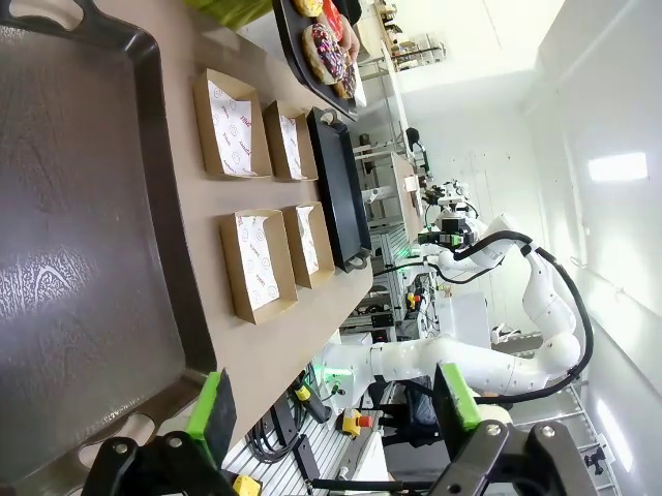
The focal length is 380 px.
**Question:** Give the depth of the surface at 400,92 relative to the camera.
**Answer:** ~12.8 ft

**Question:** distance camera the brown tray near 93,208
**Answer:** ~0.9 ft

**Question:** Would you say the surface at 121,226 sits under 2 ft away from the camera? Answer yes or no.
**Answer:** yes

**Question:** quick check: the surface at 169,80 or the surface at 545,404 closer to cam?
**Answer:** the surface at 169,80

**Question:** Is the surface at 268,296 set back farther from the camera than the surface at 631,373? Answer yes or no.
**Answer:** no

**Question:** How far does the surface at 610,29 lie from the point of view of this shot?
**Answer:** ~6.3 ft

